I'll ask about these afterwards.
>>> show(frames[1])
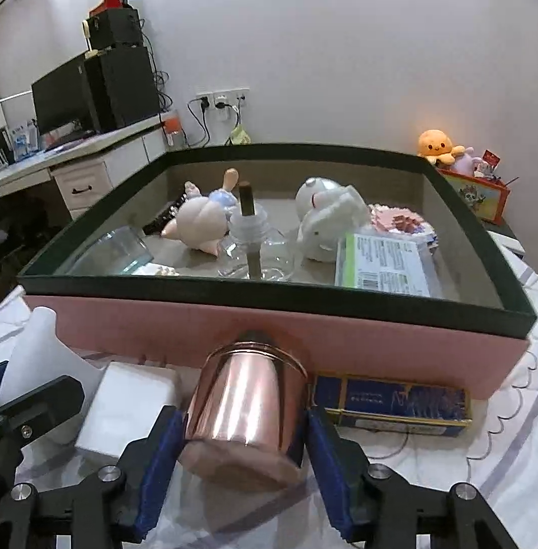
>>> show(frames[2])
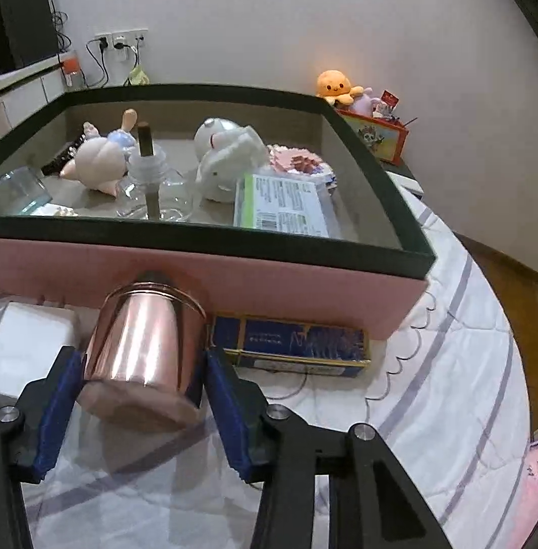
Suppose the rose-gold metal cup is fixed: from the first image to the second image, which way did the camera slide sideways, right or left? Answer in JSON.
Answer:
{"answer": "right"}
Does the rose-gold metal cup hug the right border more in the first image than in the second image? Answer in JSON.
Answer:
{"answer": "yes"}
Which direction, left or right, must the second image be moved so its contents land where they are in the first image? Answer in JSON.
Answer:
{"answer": "right"}
